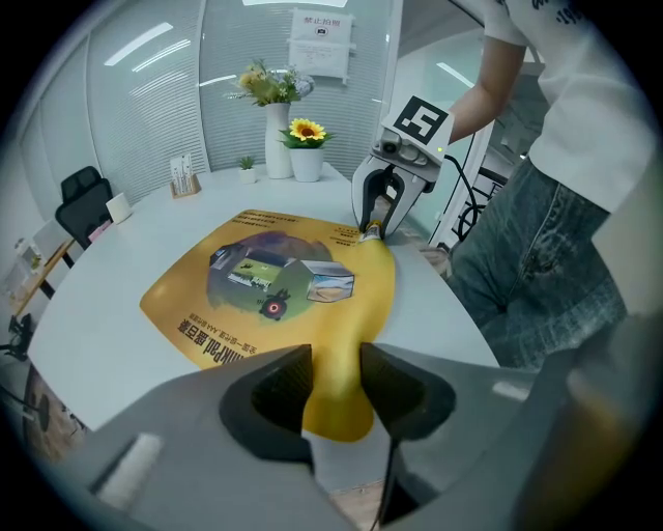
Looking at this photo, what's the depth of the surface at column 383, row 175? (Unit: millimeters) 207 millimeters
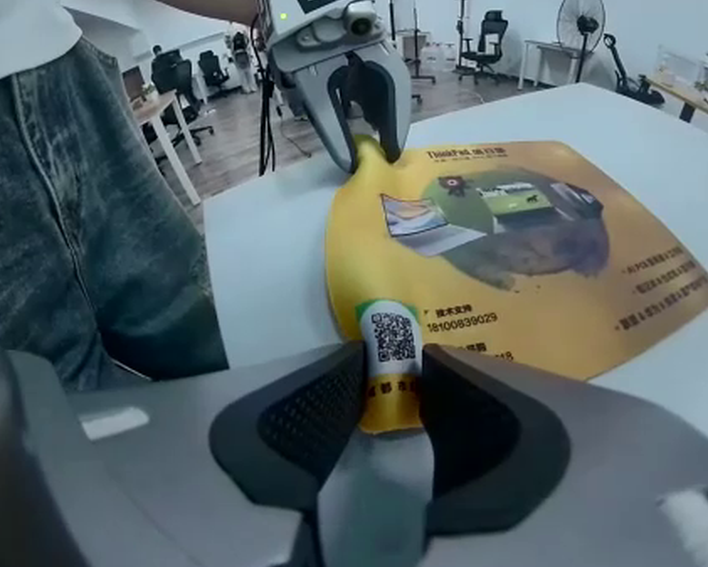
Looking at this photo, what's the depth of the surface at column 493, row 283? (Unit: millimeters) 136 millimeters
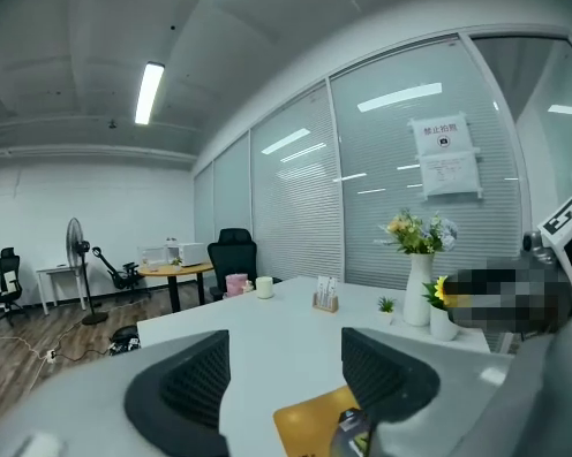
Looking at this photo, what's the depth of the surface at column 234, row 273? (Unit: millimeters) 1604 millimeters
